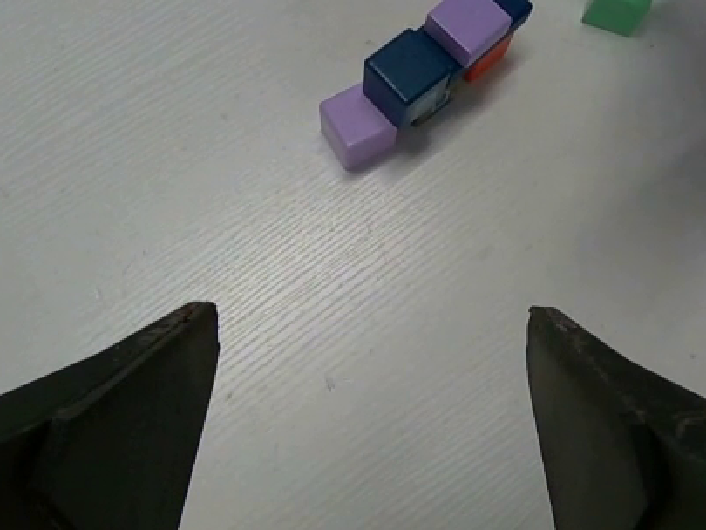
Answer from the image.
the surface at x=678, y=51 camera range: 0.38m
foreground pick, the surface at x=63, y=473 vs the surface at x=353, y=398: the surface at x=63, y=473
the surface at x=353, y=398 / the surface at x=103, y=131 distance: 0.19m
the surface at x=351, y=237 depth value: 0.36m
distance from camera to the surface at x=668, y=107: 0.38m
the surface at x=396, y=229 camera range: 0.36m
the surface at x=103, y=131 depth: 0.37m
